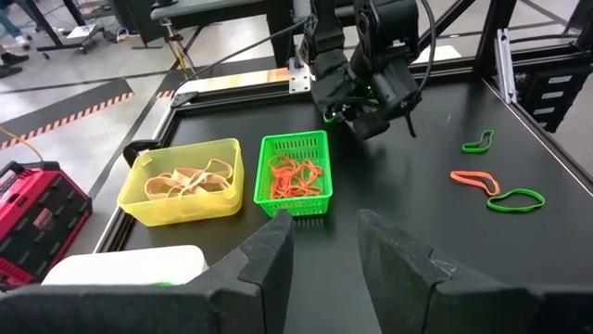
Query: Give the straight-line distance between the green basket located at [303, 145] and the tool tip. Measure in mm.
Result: 434
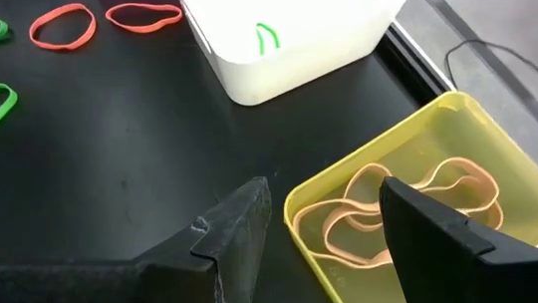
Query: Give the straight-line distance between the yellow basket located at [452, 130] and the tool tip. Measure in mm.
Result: 221
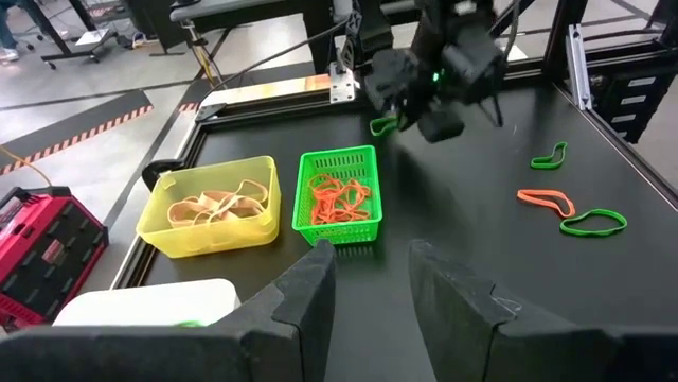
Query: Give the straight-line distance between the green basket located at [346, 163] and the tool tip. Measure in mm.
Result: 434
